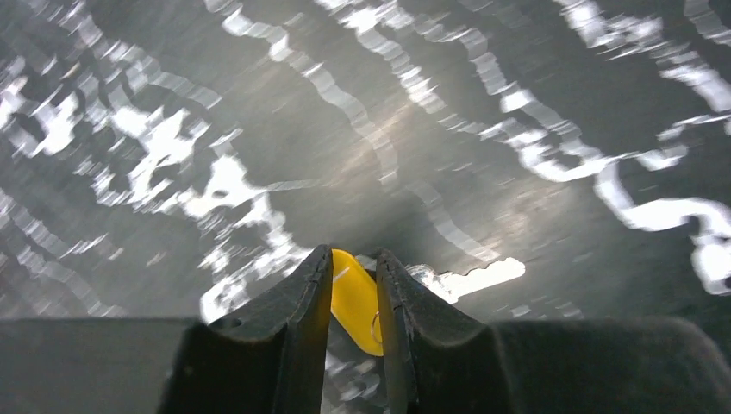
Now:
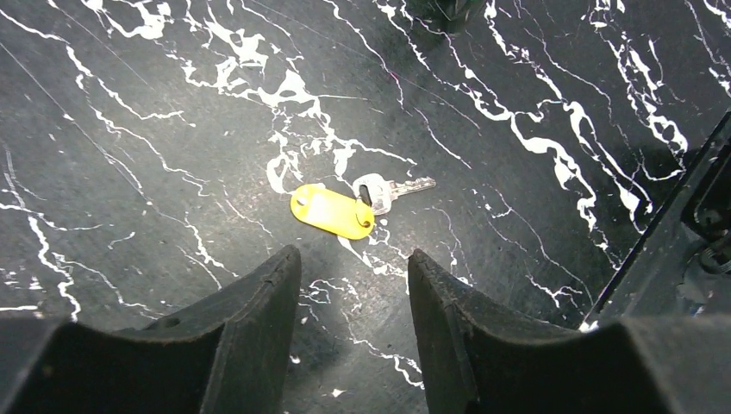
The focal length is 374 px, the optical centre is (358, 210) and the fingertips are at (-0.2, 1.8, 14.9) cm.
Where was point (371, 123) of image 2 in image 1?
[344, 219]
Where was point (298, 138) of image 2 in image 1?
[235, 259]
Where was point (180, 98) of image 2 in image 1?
[93, 226]
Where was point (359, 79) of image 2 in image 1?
[320, 153]
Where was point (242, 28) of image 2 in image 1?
[161, 104]
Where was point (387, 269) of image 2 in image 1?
out of view
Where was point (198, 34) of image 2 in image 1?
[102, 136]
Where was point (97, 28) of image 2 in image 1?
[2, 154]
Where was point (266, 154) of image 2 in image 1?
[197, 287]
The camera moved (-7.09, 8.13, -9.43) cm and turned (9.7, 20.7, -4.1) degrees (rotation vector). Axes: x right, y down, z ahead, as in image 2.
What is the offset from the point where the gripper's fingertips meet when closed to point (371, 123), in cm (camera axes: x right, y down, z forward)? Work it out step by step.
Same point in image 1: (344, 219)
Lens distortion: small
With the camera's turn undone = (344, 219) rotated by (-9.7, -20.7, 4.1) degrees = (195, 281)
Parallax in x = 195 - 371 = -176 px
Pixels from centre = 195 - 358 = -163 px
Depth = (focal length * move right - pixels from centre * move ahead) / parallax = (374 * (-7.09) - (-163) * (-9.43)) / (-176) = (-2651.66 - 1537.09) / (-176) = -4188.75 / (-176) = 23.8 cm
Right of the camera = (x - centre x) * depth / focal length = (371 - 358) * 23.8 / 374 = 0.8 cm
Down from the camera = (y - centre y) * depth / focal length = (123 - 210) * 23.8 / 374 = -5.5 cm
Offset = (right, down, depth) - fingertips = (0.8, -5.5, 23.8) - (-0.2, 1.8, 14.9) = (1.0, -7.3, 8.9) cm
Between the fingers? no
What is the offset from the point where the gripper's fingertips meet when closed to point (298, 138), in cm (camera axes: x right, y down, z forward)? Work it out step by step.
Same point in image 1: (235, 259)
Lens distortion: small
With the camera's turn undone = (235, 259) rotated by (-9.7, -20.7, 4.1) degrees = (39, 328)
Parallax in x = 39 - 298 = -259 px
Pixels from centre = 39 - 358 = -319 px
Depth = (focal length * move right - pixels from centre * move ahead) / parallax = (374 * (-7.09) - (-319) * (-9.43)) / (-259) = (-2651.66 - 3008.17) / (-259) = -5659.83 / (-259) = 21.9 cm
Right of the camera = (x - centre x) * depth / focal length = (298 - 358) * 21.9 / 374 = -3.5 cm
Down from the camera = (y - centre y) * depth / focal length = (138 - 210) * 21.9 / 374 = -4.2 cm
Offset = (right, down, depth) - fingertips = (-3.5, -4.2, 21.9) - (-0.2, 1.8, 14.9) = (-3.3, -6.0, 7.0) cm
Between the fingers? no
